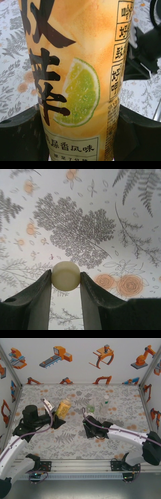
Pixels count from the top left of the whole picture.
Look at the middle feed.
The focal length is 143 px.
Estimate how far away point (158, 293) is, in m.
0.23
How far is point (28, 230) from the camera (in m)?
0.22
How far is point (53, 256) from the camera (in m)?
0.23
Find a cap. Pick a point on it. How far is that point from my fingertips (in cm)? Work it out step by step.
Where the fingertips would meet: at (65, 273), depth: about 14.9 cm
Cap: at (65, 274), depth: about 13.6 cm
Forward = object depth - fingertip depth = 13.6 - 14.9 = -1.3 cm
Right of the fingertips: about 0.0 cm
Down from the fingertips: about 0.0 cm
Total distance = sqrt(forward^2 + right^2 + down^2) = sqrt((-1.3)^2 + 0.0^2 + 0.0^2) = 1.3 cm
